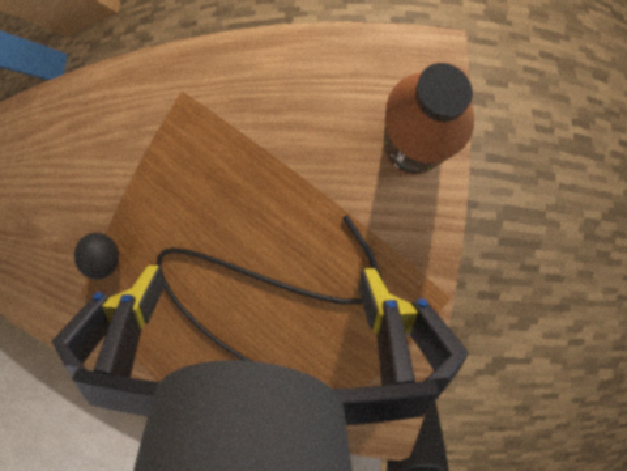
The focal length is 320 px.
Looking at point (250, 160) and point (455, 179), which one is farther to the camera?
point (250, 160)

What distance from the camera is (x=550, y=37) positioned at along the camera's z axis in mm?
853

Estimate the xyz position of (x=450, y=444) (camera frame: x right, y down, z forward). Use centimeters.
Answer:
(59.4, 87.2, 109.0)

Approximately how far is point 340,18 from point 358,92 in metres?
0.95

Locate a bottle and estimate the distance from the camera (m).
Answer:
[422, 131], 0.179 m

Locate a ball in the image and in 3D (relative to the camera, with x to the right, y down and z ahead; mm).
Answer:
(96, 255), at (-277, 26, 347)

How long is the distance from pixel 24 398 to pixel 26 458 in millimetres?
263

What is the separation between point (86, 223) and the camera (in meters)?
0.41

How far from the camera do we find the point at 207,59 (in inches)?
13.73

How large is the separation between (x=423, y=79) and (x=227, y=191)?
10.41 inches

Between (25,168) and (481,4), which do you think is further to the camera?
(481,4)

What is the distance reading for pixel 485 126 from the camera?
0.96 metres

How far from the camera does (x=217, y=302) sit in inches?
14.83

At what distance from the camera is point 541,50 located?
873 mm

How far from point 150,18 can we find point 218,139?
4.586ft

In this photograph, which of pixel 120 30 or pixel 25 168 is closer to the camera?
pixel 25 168

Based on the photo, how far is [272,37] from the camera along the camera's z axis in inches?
13.00

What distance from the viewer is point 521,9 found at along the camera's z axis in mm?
863

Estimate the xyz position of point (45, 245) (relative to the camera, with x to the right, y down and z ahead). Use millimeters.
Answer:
(-488, 18, 446)
